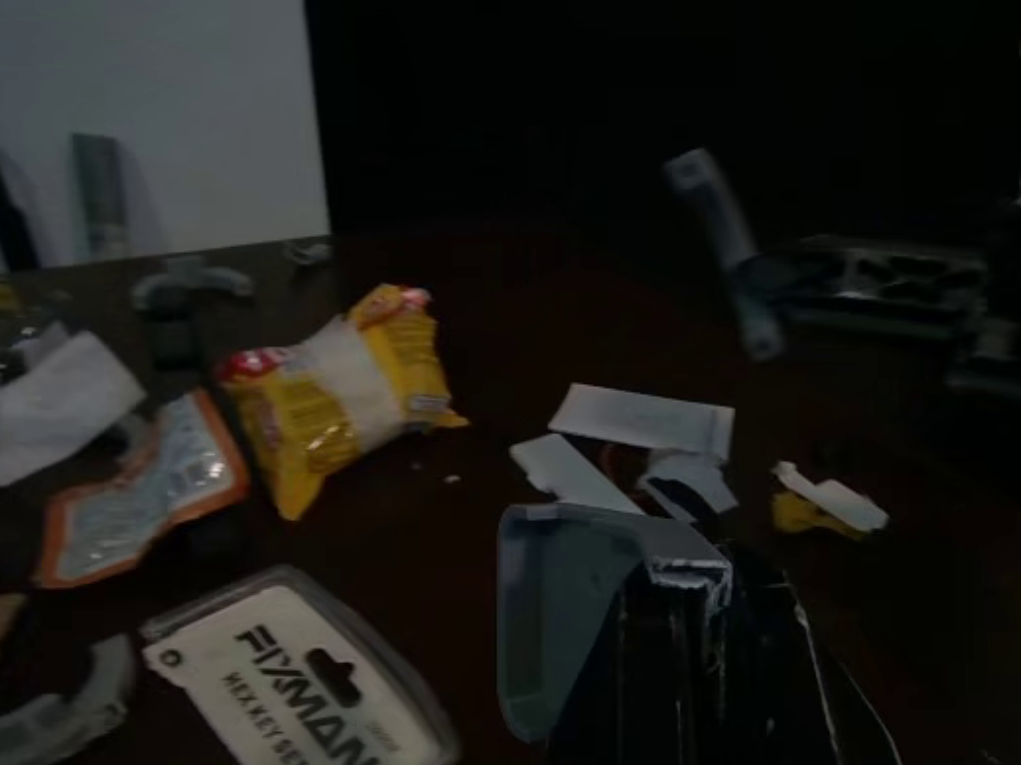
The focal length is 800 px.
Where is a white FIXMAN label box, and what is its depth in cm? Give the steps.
Location: (304, 710)
Edges: (231, 754), (375, 635)
Apparent size = √((375 - 231)² + (754 - 635)²) = 187 px
Physical size ≈ 5.7 cm
Depth = focal length · physical size / apparent size = 800 · 5.7 / 187 = 24.4 cm
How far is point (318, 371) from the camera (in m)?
0.347
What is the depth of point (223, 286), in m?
0.507
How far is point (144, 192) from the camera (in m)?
0.625
